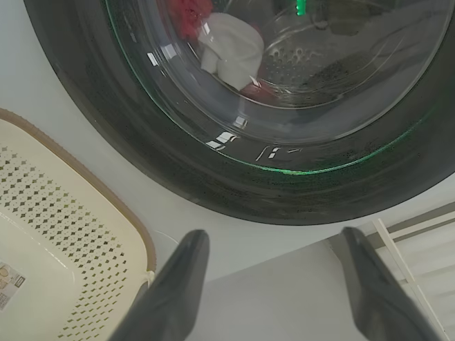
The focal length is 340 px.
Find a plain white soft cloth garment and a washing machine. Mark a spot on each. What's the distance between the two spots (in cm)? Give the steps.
Plain white soft cloth garment: at (231, 40), depth ≈ 42.3 cm
Washing machine: at (296, 88), depth ≈ 44.4 cm
Gap in the image plane ≈ 9.9 cm
Depth gap = 44.4 - 42.3 = 2.1 cm
Straight-line distance = √(gap in the image plane² + depth gap²) = √(9.9² + 2.1²) = 10.1 cm
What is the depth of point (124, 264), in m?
0.475
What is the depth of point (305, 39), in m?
0.426
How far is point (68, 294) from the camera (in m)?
0.481
